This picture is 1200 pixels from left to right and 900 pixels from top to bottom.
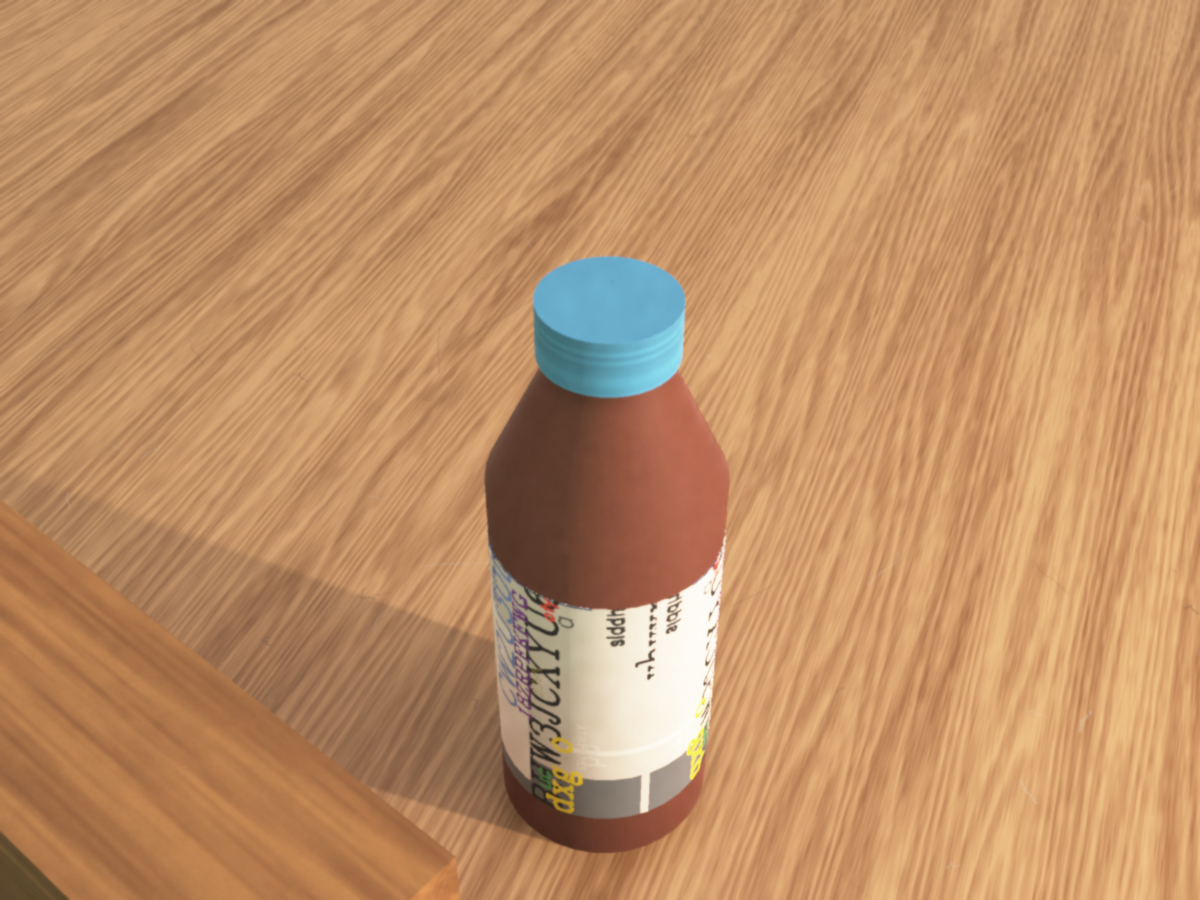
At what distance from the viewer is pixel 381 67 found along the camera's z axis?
689 mm

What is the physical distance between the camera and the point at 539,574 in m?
0.298

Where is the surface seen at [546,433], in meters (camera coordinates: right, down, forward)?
(-0.011, -0.003, 0.287)

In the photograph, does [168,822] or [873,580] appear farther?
[873,580]

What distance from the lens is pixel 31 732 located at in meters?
0.294

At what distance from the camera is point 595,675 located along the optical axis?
0.313 metres

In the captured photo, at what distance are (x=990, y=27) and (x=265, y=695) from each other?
0.525 m

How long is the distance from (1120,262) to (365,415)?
303 mm

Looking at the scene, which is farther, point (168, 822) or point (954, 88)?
point (954, 88)

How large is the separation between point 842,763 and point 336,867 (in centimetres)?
15.9

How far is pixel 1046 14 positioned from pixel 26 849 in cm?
65.3

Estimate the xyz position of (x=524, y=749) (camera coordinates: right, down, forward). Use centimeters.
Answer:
(-1.8, 7.2, 34.4)

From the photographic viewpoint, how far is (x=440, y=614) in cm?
41.9

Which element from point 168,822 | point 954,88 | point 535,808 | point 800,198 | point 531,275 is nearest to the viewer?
point 168,822

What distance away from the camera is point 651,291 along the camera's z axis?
0.282 metres

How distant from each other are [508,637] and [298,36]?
0.483m

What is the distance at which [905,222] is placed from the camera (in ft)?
1.918

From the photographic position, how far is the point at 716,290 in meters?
0.547

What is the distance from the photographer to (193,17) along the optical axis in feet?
2.396

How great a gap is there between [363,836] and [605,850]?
3.86 inches

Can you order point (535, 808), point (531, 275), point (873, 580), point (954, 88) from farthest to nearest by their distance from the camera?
point (954, 88) > point (531, 275) > point (873, 580) > point (535, 808)

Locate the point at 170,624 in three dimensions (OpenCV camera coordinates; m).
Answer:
(-0.126, 0.051, 0.416)
